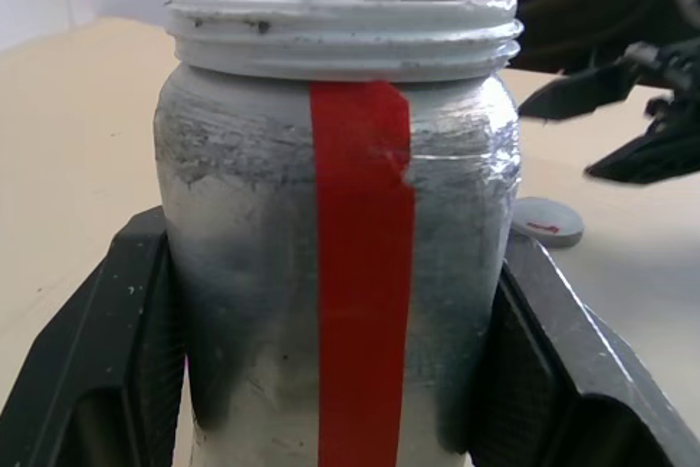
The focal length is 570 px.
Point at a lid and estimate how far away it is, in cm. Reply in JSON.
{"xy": [339, 30], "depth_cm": 5.8}
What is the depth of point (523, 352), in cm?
6.3
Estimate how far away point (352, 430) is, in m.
0.068
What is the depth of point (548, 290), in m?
0.068
